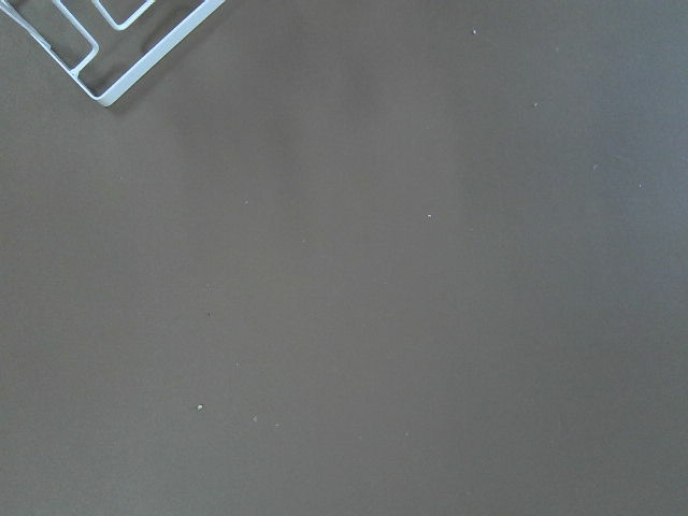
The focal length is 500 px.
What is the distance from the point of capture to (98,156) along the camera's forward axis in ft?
1.112

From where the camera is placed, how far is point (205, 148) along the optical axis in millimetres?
341

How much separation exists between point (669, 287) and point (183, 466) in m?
0.359

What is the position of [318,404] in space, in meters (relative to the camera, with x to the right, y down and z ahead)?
(-0.017, 0.099, 0.341)

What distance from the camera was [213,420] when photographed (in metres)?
0.339

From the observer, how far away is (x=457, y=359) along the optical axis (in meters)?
0.345

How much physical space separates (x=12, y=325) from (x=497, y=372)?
13.05 inches

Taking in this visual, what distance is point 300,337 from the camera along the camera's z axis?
341mm

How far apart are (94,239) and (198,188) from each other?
7.8 centimetres

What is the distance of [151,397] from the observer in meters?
0.337

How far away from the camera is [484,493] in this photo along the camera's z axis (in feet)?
1.128

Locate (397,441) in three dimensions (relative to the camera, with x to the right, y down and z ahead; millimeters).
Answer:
(36, 124, 342)

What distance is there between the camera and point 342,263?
0.343 m

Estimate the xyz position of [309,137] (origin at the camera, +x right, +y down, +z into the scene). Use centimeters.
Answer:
(-2.4, -8.5, 34.4)

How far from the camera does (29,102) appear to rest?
338 mm

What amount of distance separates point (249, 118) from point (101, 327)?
17.4 cm

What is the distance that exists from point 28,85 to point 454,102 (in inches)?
11.49

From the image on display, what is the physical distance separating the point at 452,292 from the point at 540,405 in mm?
100
